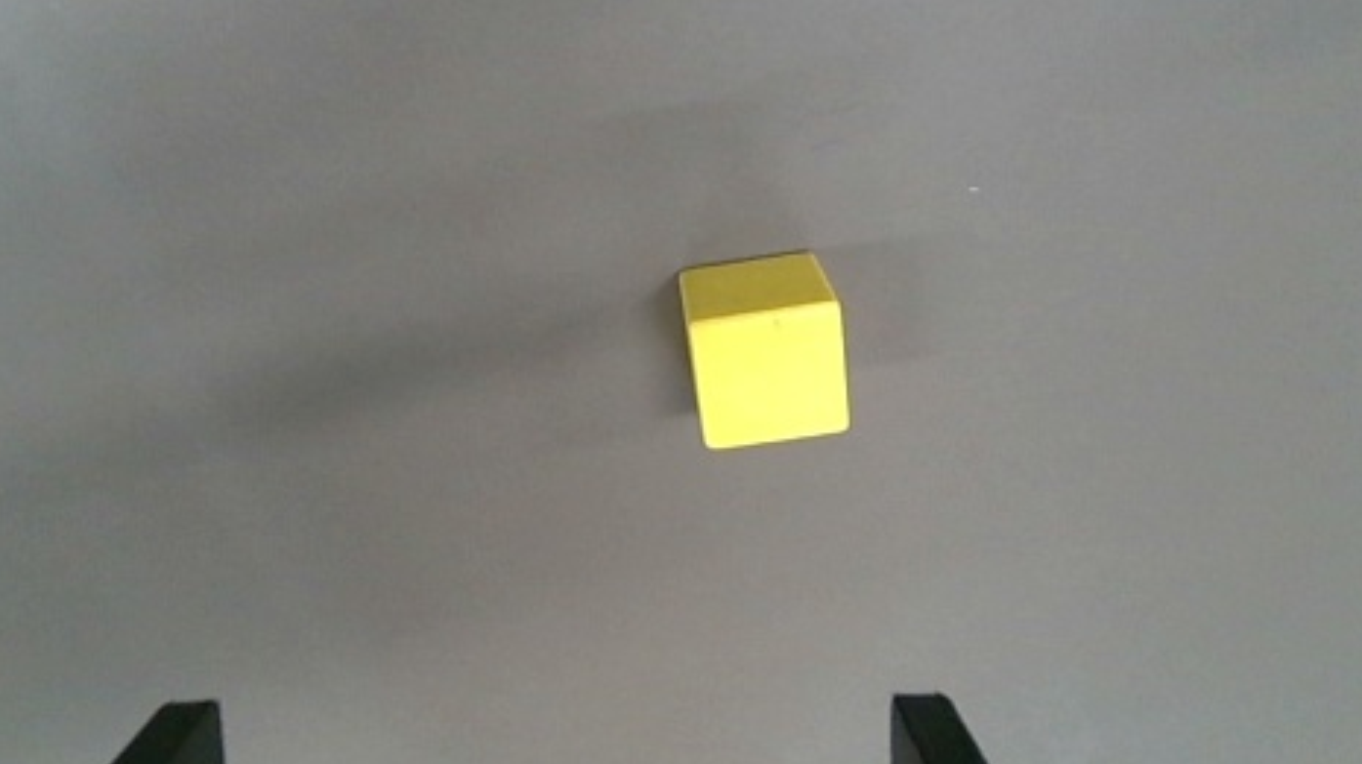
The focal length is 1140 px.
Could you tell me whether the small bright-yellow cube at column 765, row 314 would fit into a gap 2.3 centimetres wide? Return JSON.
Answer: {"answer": false}
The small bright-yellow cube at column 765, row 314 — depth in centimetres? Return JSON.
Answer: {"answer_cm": 37.0}
